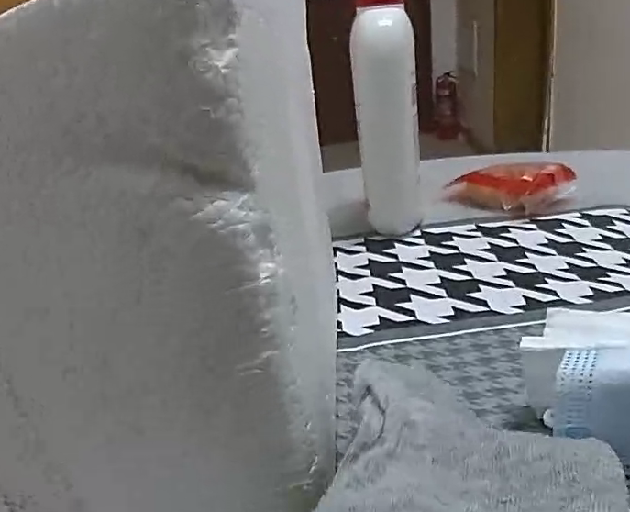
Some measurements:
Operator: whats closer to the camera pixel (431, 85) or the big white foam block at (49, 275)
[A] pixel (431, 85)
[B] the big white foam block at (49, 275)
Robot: B
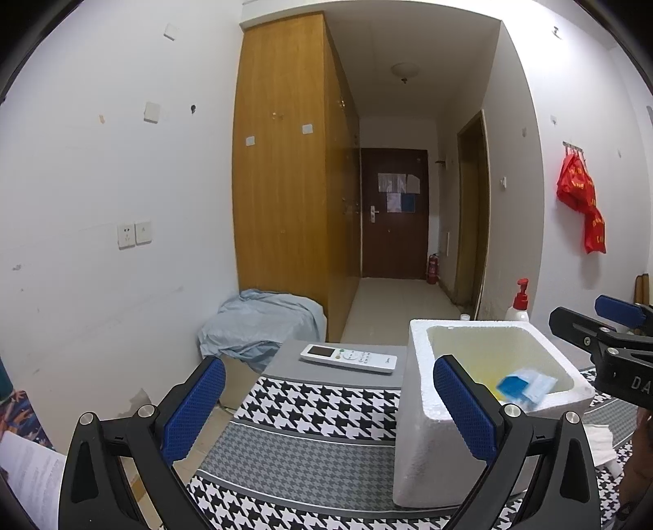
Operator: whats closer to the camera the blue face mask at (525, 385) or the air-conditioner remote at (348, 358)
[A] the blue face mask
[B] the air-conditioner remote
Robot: A
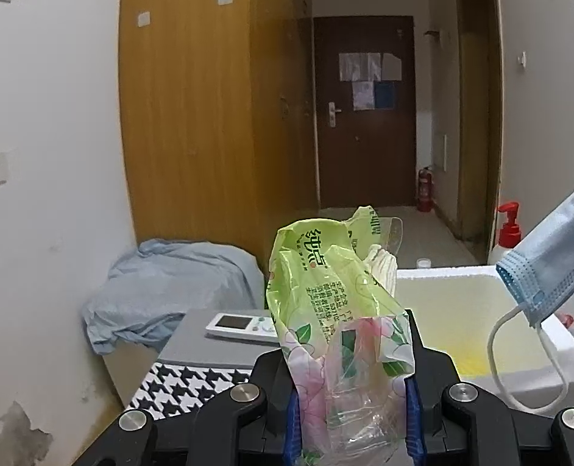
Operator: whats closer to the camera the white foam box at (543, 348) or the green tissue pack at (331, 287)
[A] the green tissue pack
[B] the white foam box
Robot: A
